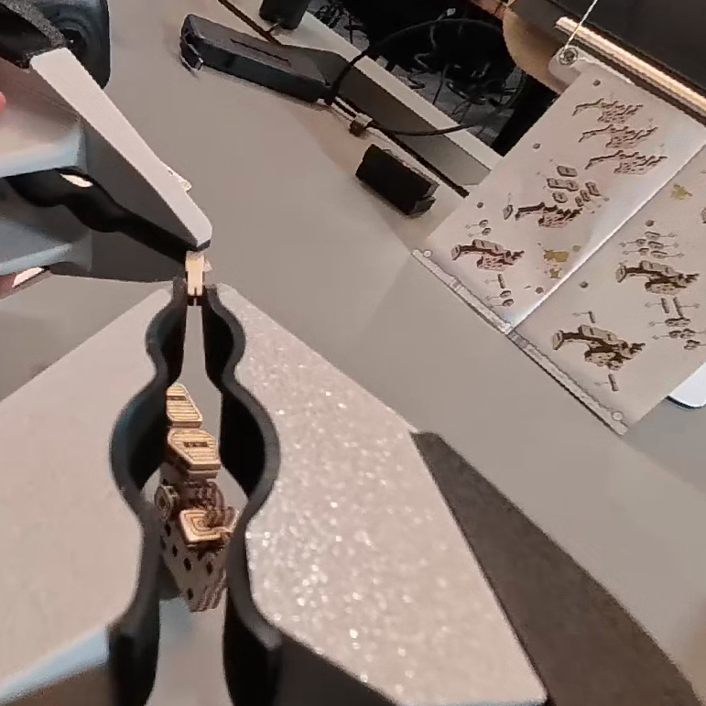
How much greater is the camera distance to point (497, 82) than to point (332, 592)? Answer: 82.3 inches
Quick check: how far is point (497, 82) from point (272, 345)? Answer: 87.1 inches
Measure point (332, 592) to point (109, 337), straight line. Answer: 2.2 inches
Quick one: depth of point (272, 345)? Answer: 4.4 inches
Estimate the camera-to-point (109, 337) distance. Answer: 4.2 inches
